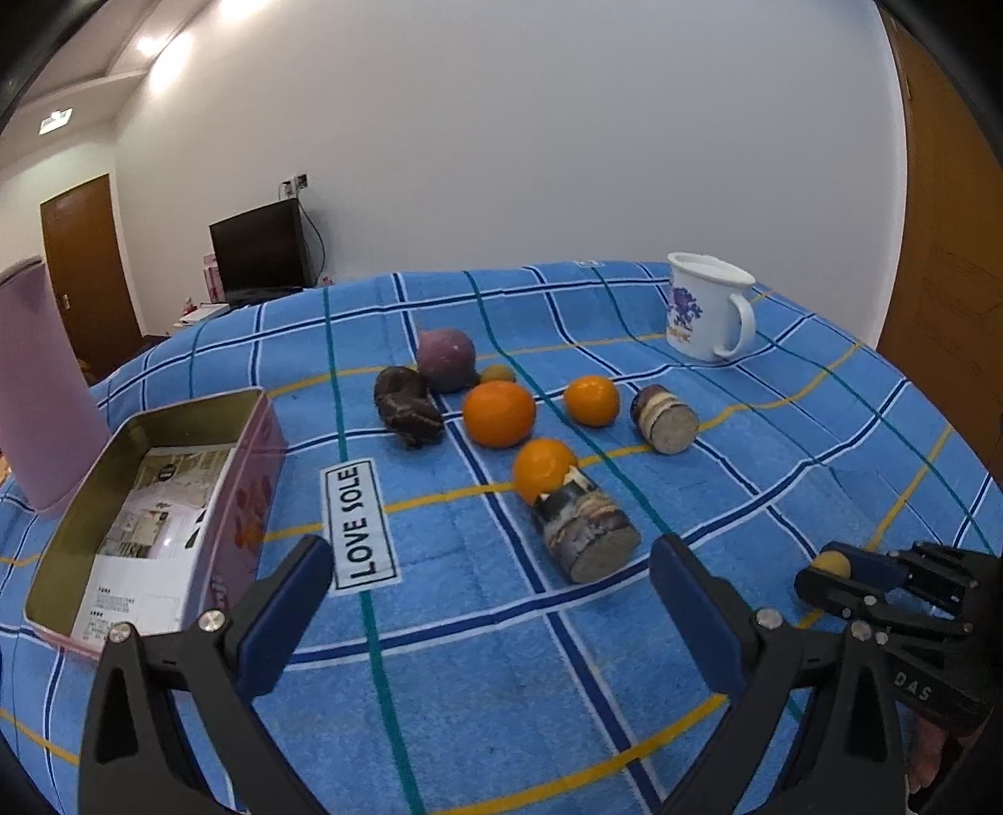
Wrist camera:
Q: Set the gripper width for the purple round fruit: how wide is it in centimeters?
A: approx. 4.4cm
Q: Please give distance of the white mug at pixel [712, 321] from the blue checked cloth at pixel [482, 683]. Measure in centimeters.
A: approx. 36.3cm
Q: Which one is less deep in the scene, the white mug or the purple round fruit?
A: the purple round fruit
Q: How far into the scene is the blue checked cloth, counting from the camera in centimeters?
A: approx. 12.7cm
